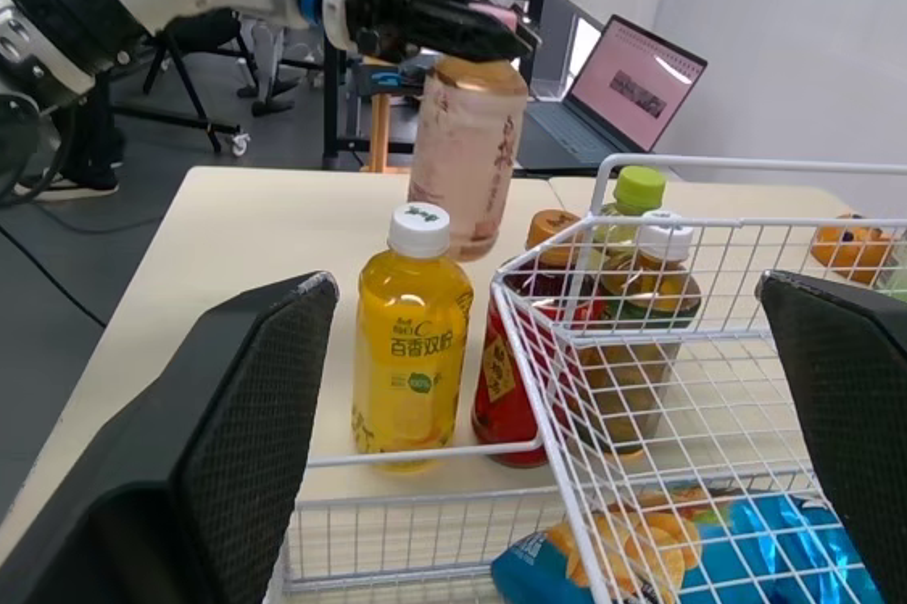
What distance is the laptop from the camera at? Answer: 1129 millimeters
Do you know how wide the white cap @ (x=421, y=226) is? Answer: 28 millimeters
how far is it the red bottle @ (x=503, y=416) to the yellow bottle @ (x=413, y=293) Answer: 99 millimeters
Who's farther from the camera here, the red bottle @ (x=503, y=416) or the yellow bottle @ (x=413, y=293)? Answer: The red bottle
